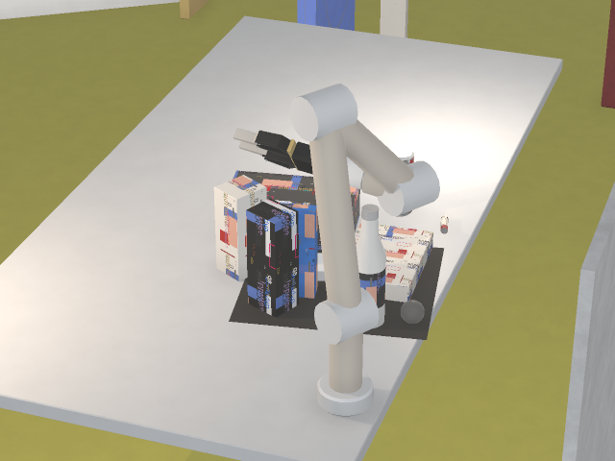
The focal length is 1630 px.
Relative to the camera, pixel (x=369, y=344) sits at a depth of 9.4 ft.
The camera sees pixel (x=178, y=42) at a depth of 19.6 ft.
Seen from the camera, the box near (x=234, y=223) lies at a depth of 9.8 ft.
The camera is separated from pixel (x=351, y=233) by 8.5 ft.
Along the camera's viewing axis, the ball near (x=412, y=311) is 9.5 ft out.
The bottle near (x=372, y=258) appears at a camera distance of 9.4 ft.
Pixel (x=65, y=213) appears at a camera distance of 10.8 ft.
